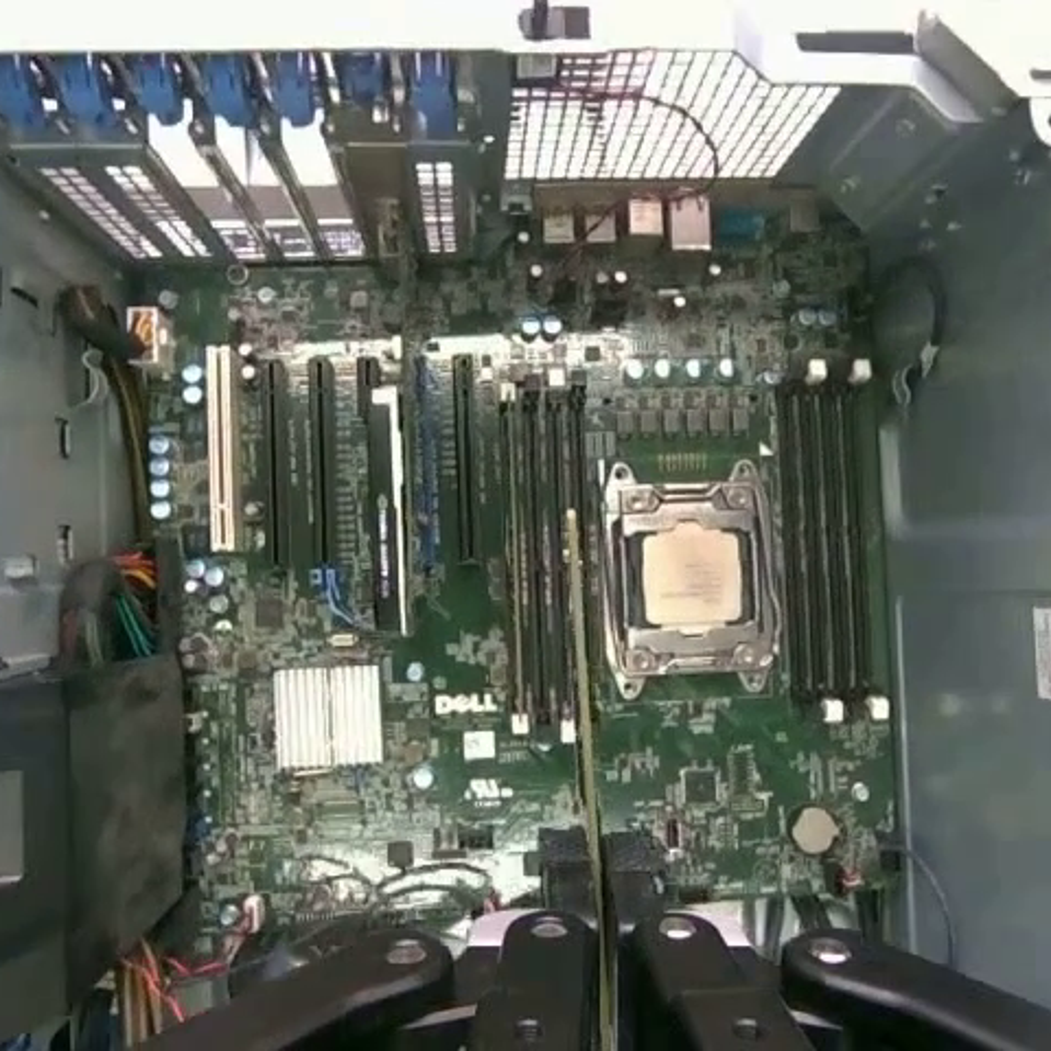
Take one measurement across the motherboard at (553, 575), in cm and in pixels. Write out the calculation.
Actual size ≈ 30.8 cm
Endpoints: (182, 608), (880, 546)
Size in the image = √((880 − 182)² + (608 − 546)²) = 701 px
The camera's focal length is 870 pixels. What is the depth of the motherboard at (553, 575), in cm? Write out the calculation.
Distance = focal length × actual size / size in the image = 870 × 30.8 / 701 = 38.2 cm
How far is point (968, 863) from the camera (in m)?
0.334
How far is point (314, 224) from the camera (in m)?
0.337
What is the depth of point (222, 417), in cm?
35.8
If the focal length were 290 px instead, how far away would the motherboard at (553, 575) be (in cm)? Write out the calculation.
Distance = focal length × actual size / size in the image = 290 × 30.8 / 701 = 12.7 cm
